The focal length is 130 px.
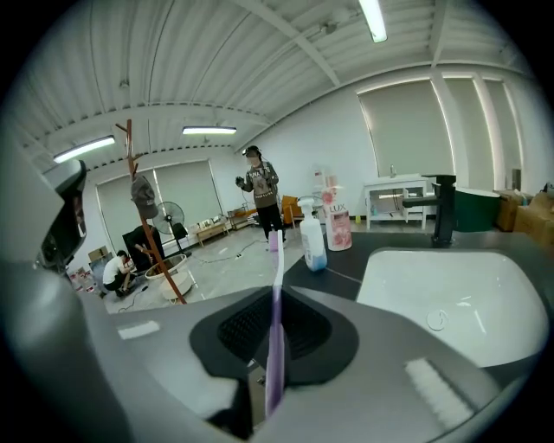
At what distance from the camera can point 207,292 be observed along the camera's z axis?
144.6cm

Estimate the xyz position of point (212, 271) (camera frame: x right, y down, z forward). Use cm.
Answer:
(-107.0, 82.4, 194.7)

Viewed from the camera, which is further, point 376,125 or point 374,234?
point 376,125

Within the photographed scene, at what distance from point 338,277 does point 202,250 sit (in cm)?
345.0

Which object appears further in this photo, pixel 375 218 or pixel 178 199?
pixel 178 199

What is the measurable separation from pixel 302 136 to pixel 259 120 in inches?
44.27

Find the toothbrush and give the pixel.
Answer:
[275,330]

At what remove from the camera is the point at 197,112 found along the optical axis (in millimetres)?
1749

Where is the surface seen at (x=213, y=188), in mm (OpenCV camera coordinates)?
(-2130, -1104, 4019)

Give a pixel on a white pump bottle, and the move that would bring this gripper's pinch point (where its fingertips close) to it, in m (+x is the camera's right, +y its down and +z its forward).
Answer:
[312, 236], offset (0.082, -0.020, 0.171)

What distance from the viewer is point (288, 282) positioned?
0.293m

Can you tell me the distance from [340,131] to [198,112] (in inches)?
109.89

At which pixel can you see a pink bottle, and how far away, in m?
(338, 222), 0.344 m

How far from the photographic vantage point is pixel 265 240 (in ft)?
9.120

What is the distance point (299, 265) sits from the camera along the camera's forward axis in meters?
0.352

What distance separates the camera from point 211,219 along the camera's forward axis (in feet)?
12.959

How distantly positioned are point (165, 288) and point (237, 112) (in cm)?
341.9

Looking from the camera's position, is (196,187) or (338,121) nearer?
(338,121)

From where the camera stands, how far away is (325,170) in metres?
2.720

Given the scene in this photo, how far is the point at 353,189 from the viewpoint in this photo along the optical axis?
2485 millimetres
